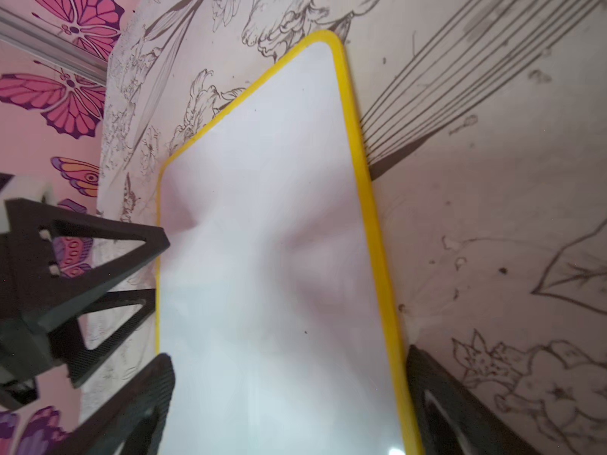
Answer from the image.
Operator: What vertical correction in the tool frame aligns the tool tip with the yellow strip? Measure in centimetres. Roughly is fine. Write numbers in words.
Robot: up by eleven centimetres
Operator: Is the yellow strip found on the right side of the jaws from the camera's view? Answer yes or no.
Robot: yes
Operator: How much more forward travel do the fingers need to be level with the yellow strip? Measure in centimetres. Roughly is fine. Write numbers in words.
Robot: eleven centimetres
